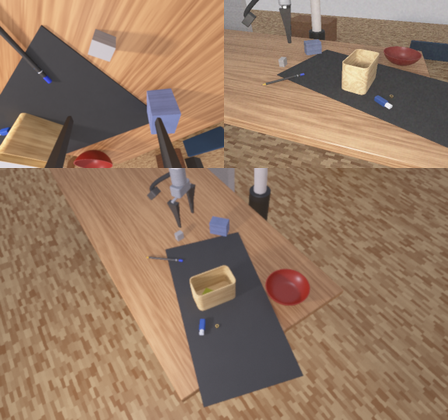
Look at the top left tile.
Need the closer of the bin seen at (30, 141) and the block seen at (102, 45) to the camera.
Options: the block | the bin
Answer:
the block
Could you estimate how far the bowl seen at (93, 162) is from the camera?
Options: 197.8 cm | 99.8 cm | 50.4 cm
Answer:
50.4 cm
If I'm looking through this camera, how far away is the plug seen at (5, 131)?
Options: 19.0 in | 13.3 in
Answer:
13.3 in
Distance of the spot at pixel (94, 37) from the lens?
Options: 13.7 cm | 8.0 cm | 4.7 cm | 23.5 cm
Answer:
13.7 cm
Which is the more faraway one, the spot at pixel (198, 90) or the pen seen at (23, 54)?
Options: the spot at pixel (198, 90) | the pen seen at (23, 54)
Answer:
the spot at pixel (198, 90)
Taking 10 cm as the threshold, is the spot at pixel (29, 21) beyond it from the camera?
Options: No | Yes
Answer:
Yes
